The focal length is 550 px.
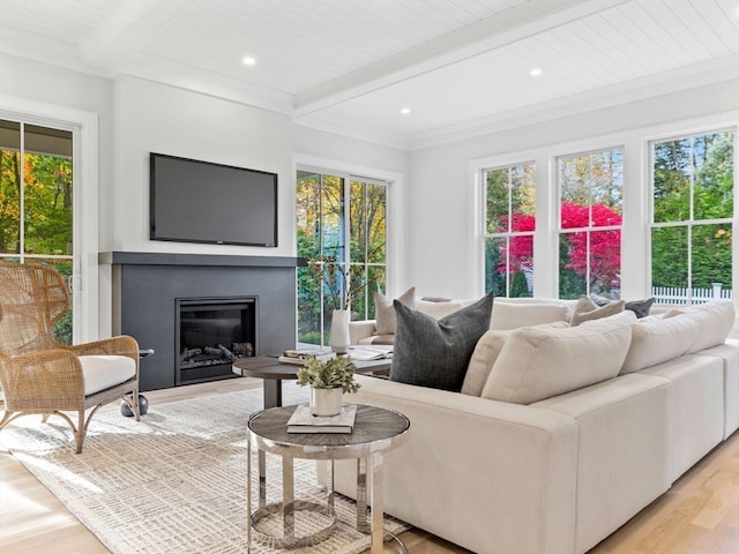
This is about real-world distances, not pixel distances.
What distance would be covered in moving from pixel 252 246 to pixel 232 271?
0.34 m

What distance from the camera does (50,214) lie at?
4.41 m

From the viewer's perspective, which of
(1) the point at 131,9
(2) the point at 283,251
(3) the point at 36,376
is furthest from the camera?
(2) the point at 283,251

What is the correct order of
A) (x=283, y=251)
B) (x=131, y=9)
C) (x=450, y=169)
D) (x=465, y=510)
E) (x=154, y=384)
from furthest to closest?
1. (x=450, y=169)
2. (x=283, y=251)
3. (x=154, y=384)
4. (x=131, y=9)
5. (x=465, y=510)

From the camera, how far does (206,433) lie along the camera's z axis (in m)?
3.33

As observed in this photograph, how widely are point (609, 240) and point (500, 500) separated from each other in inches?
172

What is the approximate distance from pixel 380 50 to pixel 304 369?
3355 millimetres

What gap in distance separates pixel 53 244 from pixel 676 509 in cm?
454

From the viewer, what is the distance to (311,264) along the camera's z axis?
5727 millimetres

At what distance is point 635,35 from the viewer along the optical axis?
4.12m

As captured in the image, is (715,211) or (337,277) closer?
(715,211)

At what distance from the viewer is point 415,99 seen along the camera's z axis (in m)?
5.60

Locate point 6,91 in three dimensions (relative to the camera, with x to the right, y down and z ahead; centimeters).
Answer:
(-271, -138, 408)

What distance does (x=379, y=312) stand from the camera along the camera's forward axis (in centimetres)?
514

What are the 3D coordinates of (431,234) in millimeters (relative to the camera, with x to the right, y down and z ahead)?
(778, -531, 6891)

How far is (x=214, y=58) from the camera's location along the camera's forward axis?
4562 mm

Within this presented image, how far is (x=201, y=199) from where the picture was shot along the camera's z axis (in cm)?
493

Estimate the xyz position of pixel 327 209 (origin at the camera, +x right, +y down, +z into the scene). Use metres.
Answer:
(-0.49, -0.79, 6.36)

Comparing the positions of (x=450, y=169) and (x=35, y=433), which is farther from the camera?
(x=450, y=169)

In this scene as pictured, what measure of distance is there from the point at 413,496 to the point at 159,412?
249 cm

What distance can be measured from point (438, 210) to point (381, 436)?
542cm

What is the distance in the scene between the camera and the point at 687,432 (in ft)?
8.18

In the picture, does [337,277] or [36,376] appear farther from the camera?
[337,277]
